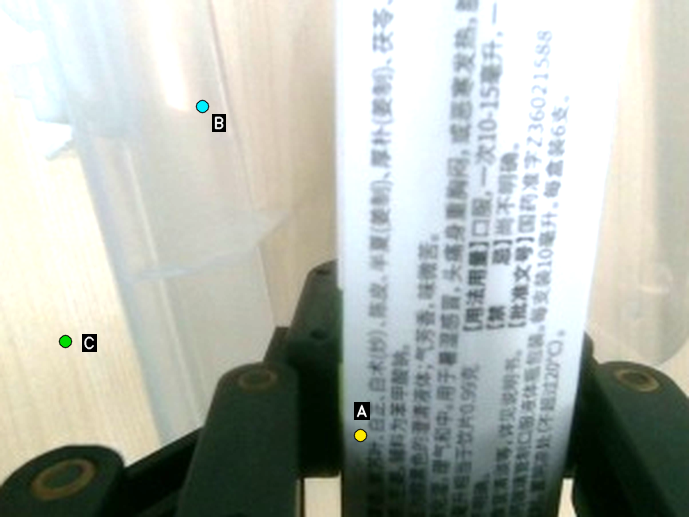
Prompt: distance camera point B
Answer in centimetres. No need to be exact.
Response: Approx. 19 centimeters

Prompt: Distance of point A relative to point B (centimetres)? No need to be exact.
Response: Approx. 16 centimeters

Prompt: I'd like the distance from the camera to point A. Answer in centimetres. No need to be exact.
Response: Approx. 7 centimeters

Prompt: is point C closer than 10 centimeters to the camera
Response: No

